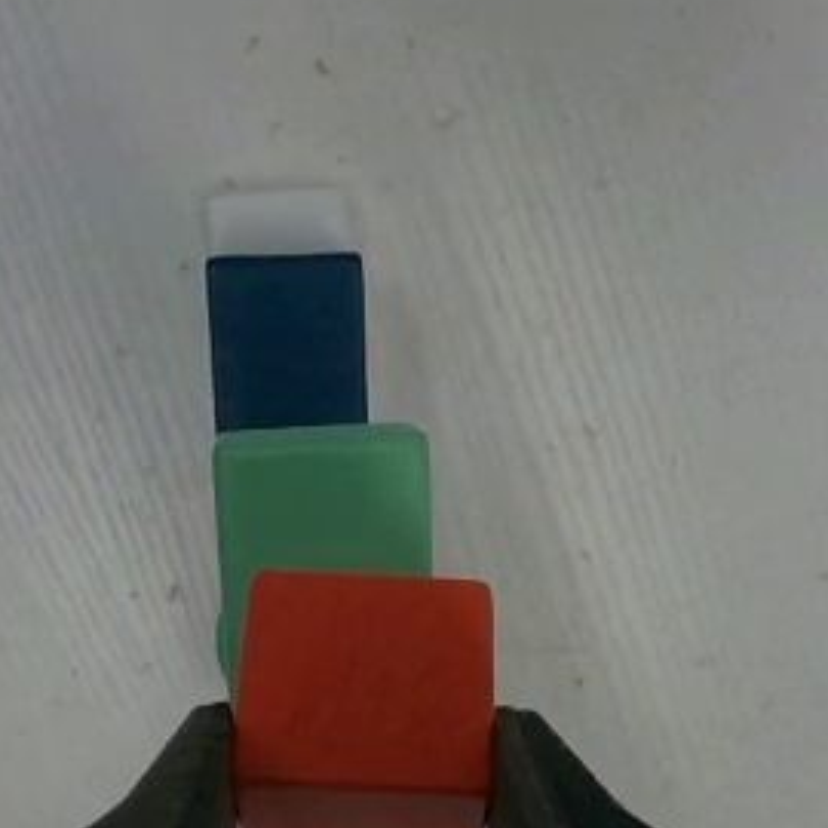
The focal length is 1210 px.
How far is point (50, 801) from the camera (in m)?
0.29
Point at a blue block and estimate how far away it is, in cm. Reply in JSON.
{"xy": [289, 348], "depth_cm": 22.9}
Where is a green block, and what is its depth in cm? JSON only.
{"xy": [311, 495], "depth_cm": 15.7}
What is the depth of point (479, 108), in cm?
26.2
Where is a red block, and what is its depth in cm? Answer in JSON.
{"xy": [366, 709], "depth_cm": 14.1}
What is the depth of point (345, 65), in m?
0.26
